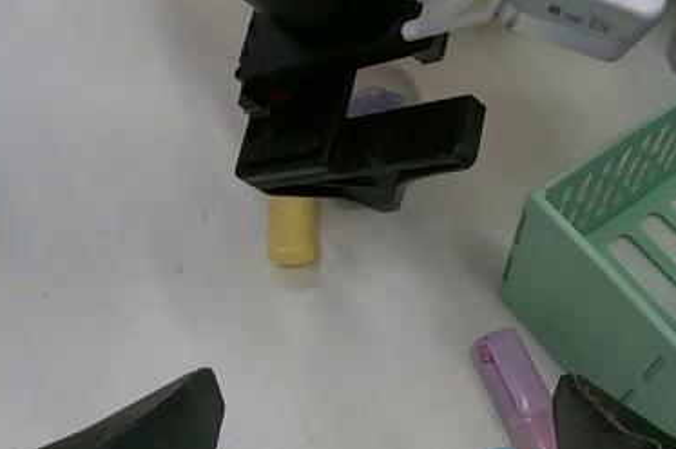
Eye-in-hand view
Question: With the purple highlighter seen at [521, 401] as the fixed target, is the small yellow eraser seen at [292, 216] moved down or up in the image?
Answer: Down

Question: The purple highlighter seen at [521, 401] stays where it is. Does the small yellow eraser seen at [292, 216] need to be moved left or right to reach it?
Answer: Right

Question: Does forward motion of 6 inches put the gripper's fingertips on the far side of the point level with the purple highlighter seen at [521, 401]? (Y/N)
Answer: Y

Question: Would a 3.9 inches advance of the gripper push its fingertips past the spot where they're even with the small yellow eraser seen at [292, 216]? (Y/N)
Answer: N

